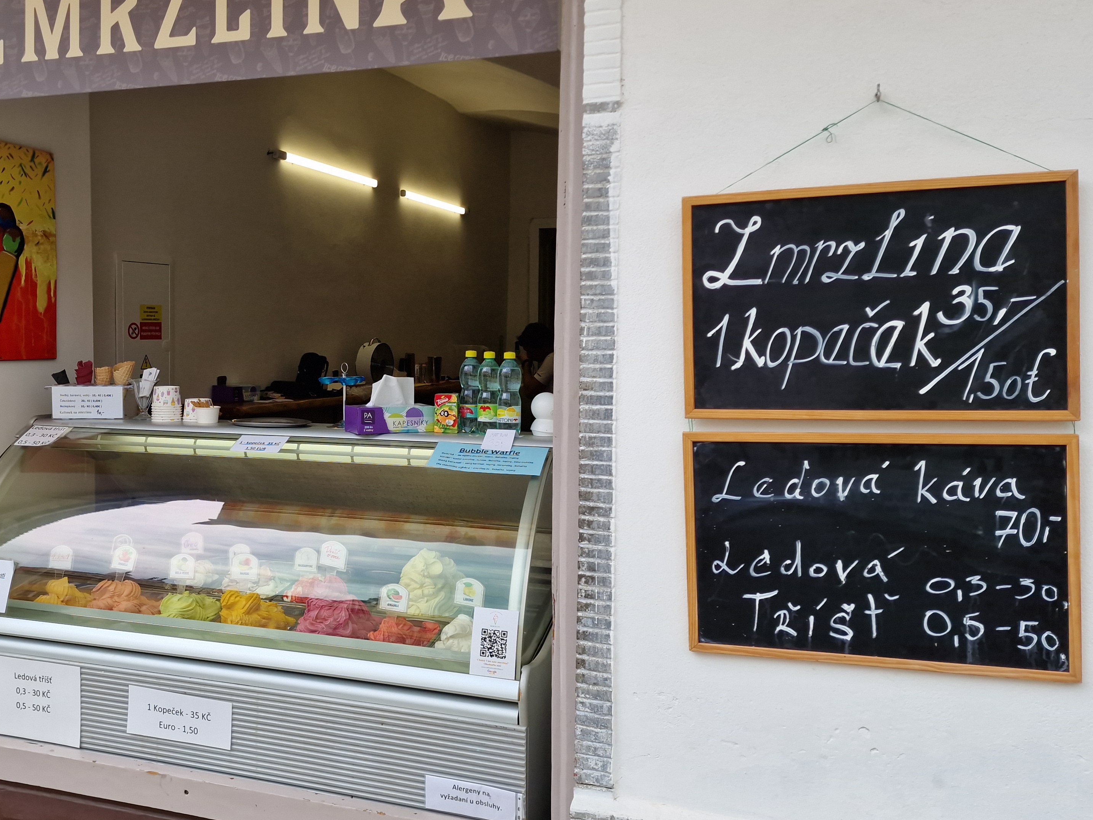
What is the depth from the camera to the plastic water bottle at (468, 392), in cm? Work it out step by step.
Edges: (471, 350), (469, 434)
Real span across the view: about 22.8 cm
Span in pixels = sqrt((471 - 469)^2 + (434 - 350)^2) = 84 px
Focal length: about 1010 px
Depth = focal length * real span / span in pixels = 1010 * 22.8 / 84 = 274.1 cm
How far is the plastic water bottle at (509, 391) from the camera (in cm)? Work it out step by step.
Edges: (512, 351), (508, 429)
Real span across the view: about 20.7 cm
Span in pixels = sqrt((512 - 508)^2 + (429 - 351)^2) = 78 px
Depth = focal length * real span / span in pixels = 1010 * 20.7 / 78 = 268.0 cm
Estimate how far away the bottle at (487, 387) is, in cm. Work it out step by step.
Edges: (486, 350), (483, 434)
Real span across the view: about 22.4 cm
Span in pixels = sqrt((486 - 483)^2 + (434 - 350)^2) = 84 px
Depth = focal length * real span / span in pixels = 1010 * 22.4 / 84 = 269.3 cm
